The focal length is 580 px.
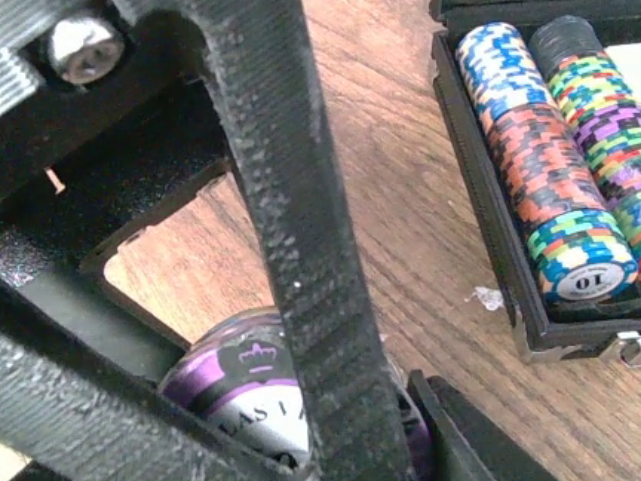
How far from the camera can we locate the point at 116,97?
0.059m

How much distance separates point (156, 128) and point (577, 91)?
0.896 ft

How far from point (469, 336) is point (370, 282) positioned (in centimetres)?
5.3

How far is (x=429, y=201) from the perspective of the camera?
32.4cm

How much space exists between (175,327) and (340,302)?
235mm

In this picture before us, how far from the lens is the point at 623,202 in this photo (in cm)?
27.8

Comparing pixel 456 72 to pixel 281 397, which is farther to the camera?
pixel 456 72

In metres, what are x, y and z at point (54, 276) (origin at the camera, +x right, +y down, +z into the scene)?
(-0.050, 0.007, 0.106)

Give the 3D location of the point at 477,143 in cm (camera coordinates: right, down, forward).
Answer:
(8.0, -5.1, 30.4)

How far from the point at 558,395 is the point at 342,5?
307mm

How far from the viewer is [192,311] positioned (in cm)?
28.5

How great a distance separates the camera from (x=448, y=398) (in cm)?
8.7

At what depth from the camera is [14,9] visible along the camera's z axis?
0.155 feet

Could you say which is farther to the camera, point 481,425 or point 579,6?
point 579,6

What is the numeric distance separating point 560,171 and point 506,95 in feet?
0.188

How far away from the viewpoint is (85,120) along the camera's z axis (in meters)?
0.059

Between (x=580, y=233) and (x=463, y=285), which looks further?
(x=463, y=285)

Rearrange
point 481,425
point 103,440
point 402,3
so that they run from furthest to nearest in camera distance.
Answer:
point 402,3, point 481,425, point 103,440

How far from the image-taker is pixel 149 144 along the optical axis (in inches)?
4.27

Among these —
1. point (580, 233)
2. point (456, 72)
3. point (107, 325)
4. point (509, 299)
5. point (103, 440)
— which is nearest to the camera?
point (103, 440)

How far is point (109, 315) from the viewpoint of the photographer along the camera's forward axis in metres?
0.106

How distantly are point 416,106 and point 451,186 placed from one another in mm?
67

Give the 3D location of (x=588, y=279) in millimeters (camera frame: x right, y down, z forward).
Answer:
(116, 17, 263)
